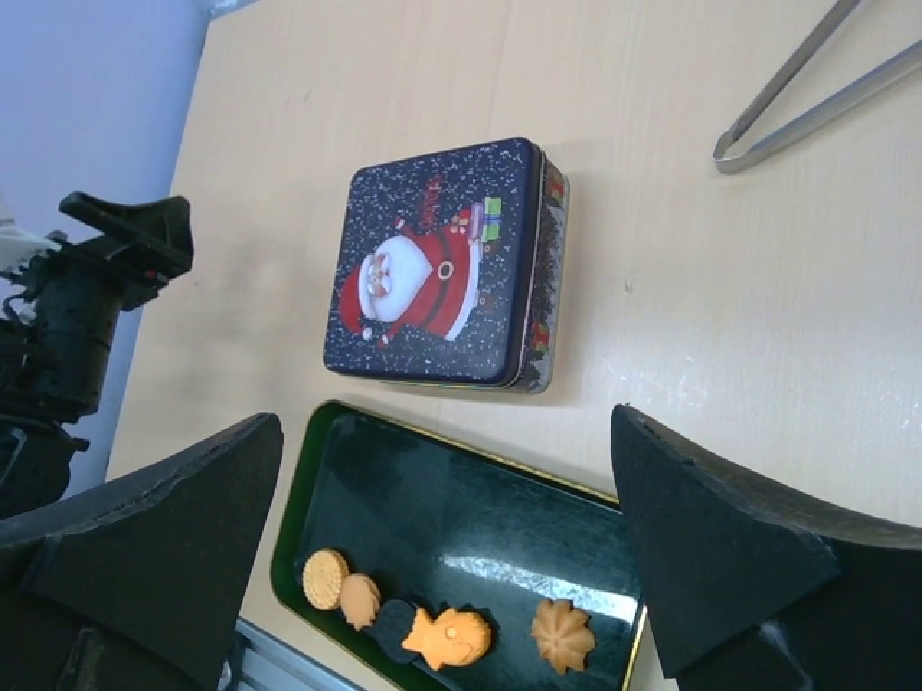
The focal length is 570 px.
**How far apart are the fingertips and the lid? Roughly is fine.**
265 mm

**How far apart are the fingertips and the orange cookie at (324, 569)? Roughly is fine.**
377 mm

